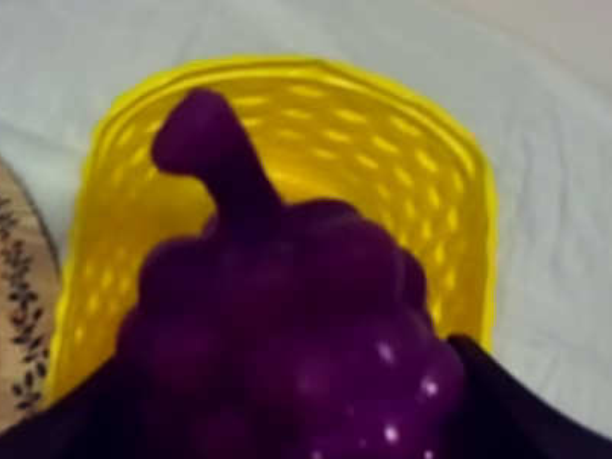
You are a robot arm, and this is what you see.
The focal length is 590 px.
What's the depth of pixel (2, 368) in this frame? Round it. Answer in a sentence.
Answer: It's 11 in away.
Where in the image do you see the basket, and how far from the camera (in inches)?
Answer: (433, 181), 11 in
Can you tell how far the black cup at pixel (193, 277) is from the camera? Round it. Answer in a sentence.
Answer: I can't spot any black cup.
